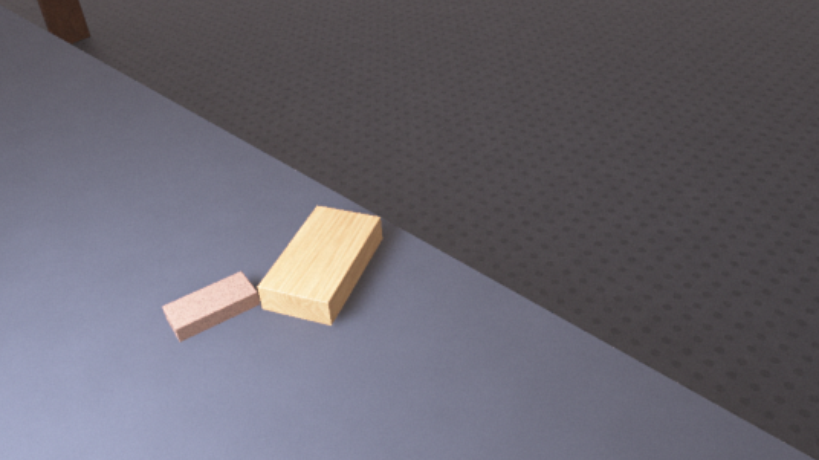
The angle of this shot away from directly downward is 51°.
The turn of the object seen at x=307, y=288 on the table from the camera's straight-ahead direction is 21°.
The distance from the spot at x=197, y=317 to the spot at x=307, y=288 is 13 centimeters.
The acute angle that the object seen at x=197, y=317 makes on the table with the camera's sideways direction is 35°.
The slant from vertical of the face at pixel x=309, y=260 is 90°.
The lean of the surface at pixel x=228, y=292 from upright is 90°.
